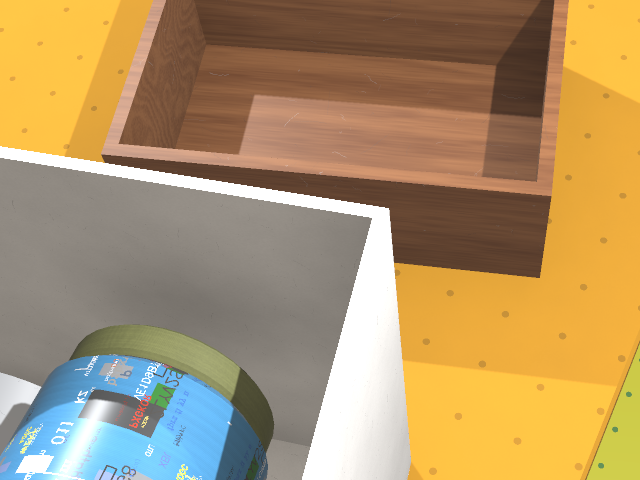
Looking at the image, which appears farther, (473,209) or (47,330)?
(473,209)

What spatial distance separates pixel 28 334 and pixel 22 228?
10.5cm

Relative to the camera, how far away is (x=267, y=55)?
2.137ft

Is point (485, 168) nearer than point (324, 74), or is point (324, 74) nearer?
point (485, 168)

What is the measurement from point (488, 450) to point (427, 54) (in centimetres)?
23.7

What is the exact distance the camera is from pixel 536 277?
1.838 ft

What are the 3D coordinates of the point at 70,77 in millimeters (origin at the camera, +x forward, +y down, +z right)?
(662, -98, -150)

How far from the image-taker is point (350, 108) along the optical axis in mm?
625

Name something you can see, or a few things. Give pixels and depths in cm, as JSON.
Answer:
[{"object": "bin", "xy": [363, 112], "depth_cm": 62.2}]

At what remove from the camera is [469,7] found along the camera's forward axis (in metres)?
0.59

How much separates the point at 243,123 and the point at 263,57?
0.161 feet

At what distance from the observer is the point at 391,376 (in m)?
0.40

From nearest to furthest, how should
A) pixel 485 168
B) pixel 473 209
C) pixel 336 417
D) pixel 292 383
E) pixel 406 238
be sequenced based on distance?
pixel 336 417, pixel 292 383, pixel 473 209, pixel 406 238, pixel 485 168

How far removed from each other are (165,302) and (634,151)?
29.6 cm

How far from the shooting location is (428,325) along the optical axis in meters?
0.55

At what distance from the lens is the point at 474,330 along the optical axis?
1.800 feet

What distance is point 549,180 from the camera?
1.640ft

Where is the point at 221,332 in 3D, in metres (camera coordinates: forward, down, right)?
(0.432, 0.036, -0.039)
